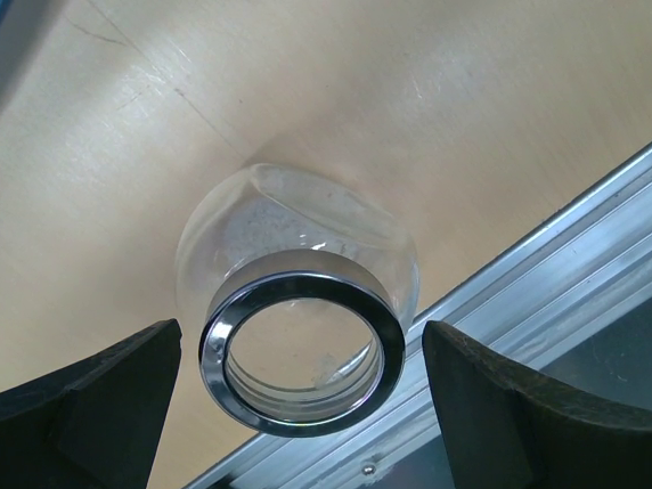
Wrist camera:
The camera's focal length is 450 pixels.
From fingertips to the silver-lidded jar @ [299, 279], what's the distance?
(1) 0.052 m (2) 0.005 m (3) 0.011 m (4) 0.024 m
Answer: 4
